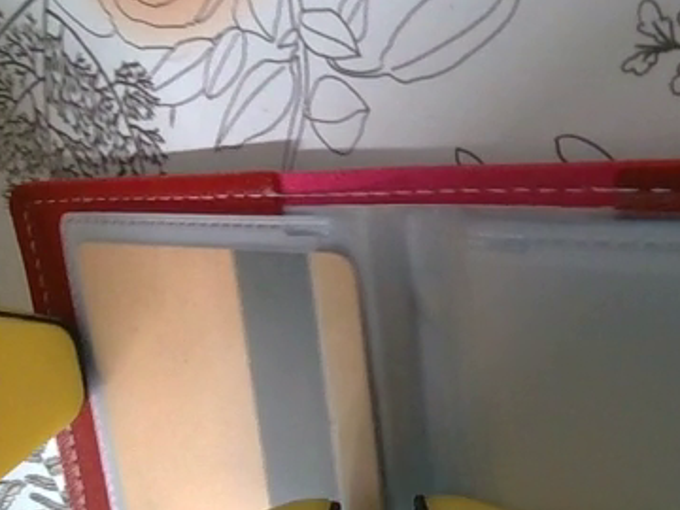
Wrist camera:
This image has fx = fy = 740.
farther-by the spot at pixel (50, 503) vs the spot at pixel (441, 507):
3.0 inches
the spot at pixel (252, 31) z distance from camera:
3.8 inches
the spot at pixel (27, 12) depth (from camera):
4.8 inches
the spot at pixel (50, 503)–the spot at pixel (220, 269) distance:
3.5 inches
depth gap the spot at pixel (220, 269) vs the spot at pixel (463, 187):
0.9 inches
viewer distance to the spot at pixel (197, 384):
4.5 inches
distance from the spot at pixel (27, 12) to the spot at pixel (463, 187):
3.3 inches
